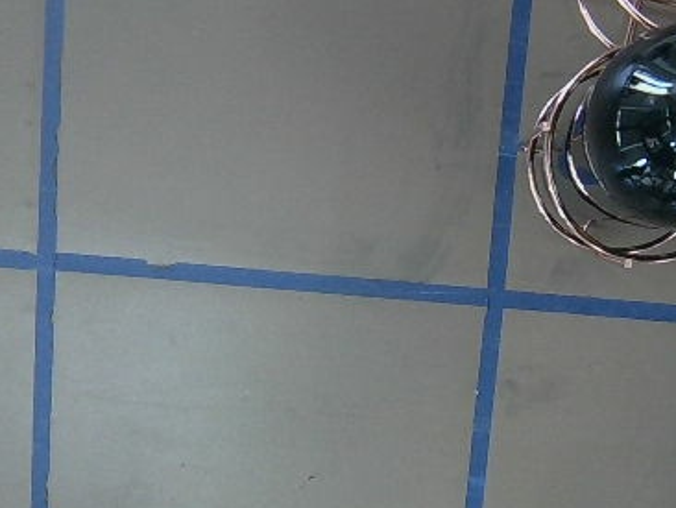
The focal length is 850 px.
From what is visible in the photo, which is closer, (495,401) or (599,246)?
(599,246)

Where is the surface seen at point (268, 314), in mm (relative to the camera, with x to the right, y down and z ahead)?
(-37, 34, 473)

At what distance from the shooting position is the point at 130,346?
485mm

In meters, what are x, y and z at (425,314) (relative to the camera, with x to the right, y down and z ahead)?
(0.048, 0.033, 0.462)

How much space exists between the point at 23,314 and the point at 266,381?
0.14m

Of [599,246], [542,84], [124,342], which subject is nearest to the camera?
[599,246]

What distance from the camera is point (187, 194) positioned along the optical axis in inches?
18.68

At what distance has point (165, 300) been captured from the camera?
48.0 centimetres

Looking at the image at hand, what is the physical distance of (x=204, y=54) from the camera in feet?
1.53

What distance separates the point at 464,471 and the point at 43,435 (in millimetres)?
237

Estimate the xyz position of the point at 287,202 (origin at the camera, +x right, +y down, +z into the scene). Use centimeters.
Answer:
(-2.7, -2.7, 46.8)

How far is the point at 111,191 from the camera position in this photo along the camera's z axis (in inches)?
18.89

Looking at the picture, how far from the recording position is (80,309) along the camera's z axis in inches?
19.16

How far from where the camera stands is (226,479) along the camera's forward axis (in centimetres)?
48.3

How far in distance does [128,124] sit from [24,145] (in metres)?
0.06

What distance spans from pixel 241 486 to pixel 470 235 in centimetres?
19.1

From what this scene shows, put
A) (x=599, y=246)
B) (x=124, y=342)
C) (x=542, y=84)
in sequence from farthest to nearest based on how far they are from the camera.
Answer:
(x=124, y=342), (x=542, y=84), (x=599, y=246)

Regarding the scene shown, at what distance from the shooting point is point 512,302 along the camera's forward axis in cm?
45.5

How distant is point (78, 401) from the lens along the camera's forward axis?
490mm

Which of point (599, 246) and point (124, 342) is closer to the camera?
point (599, 246)

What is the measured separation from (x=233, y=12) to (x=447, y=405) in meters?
0.24

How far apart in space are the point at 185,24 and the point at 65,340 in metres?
0.18

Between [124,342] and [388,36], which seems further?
[124,342]
